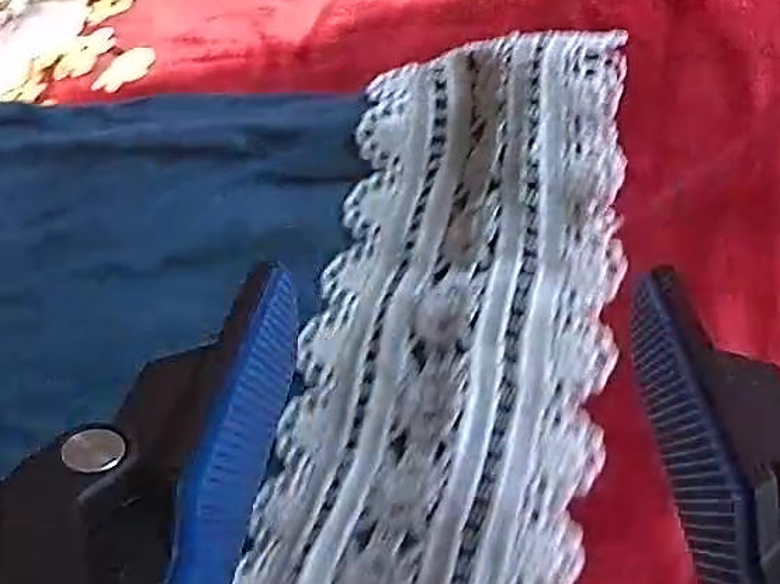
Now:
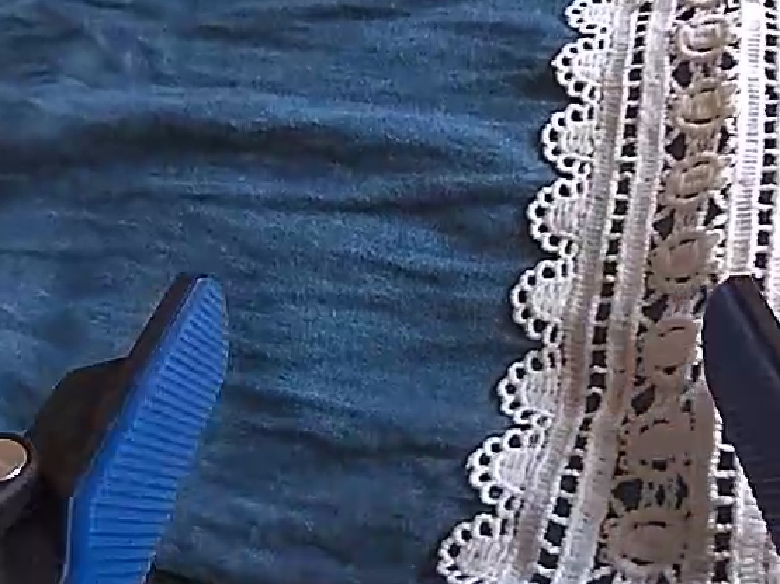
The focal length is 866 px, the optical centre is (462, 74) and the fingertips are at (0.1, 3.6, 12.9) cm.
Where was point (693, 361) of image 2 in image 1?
out of view
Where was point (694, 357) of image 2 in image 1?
out of view
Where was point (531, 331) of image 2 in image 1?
out of view
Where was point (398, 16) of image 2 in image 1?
[163, 282]
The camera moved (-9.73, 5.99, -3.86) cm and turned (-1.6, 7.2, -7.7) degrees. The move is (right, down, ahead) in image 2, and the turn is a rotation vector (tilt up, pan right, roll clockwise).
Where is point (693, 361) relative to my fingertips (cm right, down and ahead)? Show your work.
Match in image 1: out of view, so can't triangulate
Estimated depth ≈ 14.4 cm
Right of the camera ≈ 4.1 cm
Down from the camera ≈ 5.1 cm
From the fingertips = (right, down, depth) - fingertips = (4.1, 5.1, 14.4) - (0.1, 3.6, 12.9) = (4.0, 1.5, 1.5) cm
Between the fingers? maybe
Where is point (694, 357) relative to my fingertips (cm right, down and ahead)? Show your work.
Match in image 1: out of view, so can't triangulate
Estimated depth ≈ 14.5 cm
Right of the camera ≈ 4.2 cm
Down from the camera ≈ 5.1 cm
From the fingertips = (right, down, depth) - fingertips = (4.2, 5.1, 14.5) - (0.1, 3.6, 12.9) = (4.1, 1.5, 1.6) cm
Between the fingers? maybe
